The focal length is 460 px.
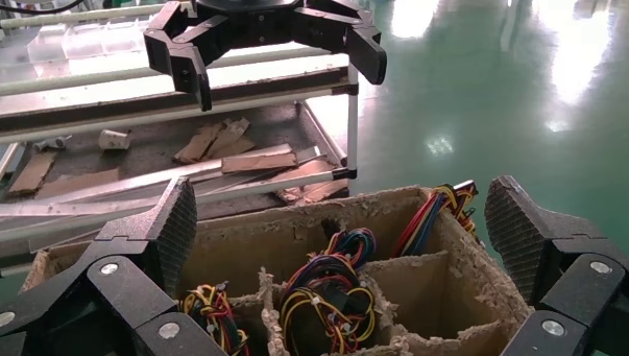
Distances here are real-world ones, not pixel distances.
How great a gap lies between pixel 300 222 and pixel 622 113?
276.8 cm

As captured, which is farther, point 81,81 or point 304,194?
point 304,194

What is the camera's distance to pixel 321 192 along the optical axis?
1522 mm

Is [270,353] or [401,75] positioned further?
[401,75]

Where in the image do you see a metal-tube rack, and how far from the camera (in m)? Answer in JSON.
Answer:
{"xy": [105, 122], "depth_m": 1.050}

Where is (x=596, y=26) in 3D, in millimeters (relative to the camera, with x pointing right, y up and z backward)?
(2354, 1267, -3772)

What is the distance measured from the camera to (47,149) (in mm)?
1570

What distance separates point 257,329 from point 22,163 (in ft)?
4.71

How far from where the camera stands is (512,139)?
2.38 metres

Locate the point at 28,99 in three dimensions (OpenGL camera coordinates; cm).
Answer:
(-66.8, 18.3, -104.2)

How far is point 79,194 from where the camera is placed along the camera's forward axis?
4.354ft

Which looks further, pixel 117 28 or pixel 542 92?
pixel 542 92

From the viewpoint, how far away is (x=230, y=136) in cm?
161.0

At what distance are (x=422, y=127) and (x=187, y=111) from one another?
168.0 cm

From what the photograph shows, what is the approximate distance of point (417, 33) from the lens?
149.61 inches

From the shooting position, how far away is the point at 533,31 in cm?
374.2

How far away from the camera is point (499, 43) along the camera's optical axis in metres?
3.53

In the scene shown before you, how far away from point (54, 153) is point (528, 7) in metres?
4.31
